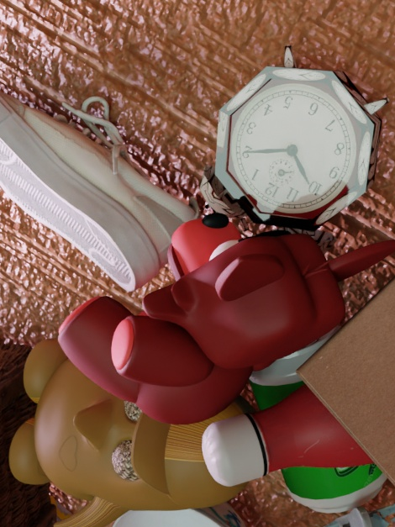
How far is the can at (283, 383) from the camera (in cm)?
61.7
